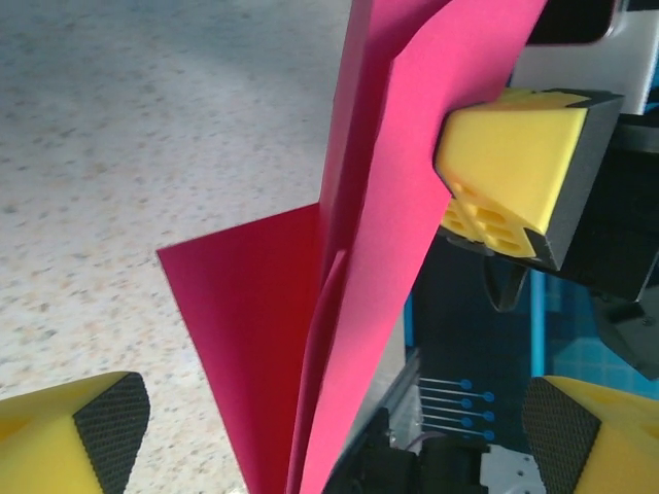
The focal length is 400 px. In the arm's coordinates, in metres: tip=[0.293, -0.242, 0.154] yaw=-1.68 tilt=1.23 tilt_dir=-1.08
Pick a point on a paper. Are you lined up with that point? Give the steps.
Paper: at (312, 280)
Spot straight below the gripper: (306, 390)
Offset right in the image ≈ 0.006 m
Offset up in the image ≈ 0.026 m
Image right, in the arm's axes = (cos(yaw), sin(yaw)) = (cos(-1.68), sin(-1.68)) = (-0.109, -0.994)
Image up, in the arm's axes = (-sin(yaw), cos(yaw)) = (0.994, -0.109)
Move = offset right × image right + offset up × image up = 0.006 × (-0.109, -0.994) + 0.026 × (0.994, -0.109) = (0.025, -0.009) m
Goal = tip + move = (0.293, -0.242) + (0.025, -0.009) = (0.318, -0.251) m
Distance to move = √(0.025² + (-0.009)²) = 0.027 m
Lined up (within 0.02 m)? 0.027 ≥ 0.02, so no
